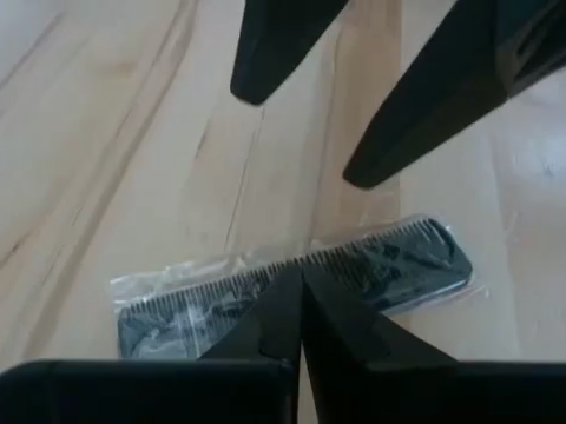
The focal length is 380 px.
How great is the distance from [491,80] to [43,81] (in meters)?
0.184

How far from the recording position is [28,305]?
121mm

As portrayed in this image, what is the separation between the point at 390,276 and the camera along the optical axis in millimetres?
141

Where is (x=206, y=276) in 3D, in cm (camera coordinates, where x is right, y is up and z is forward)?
(-2.7, -2.3, 13.3)

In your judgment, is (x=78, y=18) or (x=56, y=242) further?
(x=78, y=18)

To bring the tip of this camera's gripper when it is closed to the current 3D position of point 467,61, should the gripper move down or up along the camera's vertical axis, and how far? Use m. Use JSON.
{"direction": "up", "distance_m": 0.046}

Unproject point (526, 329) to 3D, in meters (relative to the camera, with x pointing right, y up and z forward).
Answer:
(0.087, -0.042, 0.138)

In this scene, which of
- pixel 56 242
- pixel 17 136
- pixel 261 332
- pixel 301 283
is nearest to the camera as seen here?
pixel 261 332

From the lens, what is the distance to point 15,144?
6.01 inches

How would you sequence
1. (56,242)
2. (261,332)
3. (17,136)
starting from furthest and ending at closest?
(17,136) → (56,242) → (261,332)

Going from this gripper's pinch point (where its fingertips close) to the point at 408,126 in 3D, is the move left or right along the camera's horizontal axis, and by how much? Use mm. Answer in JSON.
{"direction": "right", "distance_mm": 18}

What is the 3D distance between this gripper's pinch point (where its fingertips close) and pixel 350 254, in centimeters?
4.0

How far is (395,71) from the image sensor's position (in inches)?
8.05

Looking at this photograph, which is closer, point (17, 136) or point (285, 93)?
point (17, 136)

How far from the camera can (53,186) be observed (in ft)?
0.475

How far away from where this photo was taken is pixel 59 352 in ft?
0.376

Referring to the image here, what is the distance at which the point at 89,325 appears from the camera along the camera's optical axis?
12.0 centimetres

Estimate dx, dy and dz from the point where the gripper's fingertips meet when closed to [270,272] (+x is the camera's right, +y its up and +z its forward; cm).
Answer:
(-1.1, -0.2, 2.7)

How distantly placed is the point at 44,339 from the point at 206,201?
0.071m

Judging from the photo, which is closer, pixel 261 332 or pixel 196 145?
pixel 261 332

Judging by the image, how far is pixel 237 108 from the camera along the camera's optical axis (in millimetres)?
177

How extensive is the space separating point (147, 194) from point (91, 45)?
9.8cm

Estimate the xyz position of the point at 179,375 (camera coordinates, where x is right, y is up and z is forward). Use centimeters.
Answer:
(-0.9, -1.4, 3.3)

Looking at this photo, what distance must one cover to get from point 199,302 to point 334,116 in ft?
0.350

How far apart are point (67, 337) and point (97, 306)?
1.2cm

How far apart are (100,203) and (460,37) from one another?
0.129 m

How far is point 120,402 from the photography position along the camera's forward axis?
34 millimetres
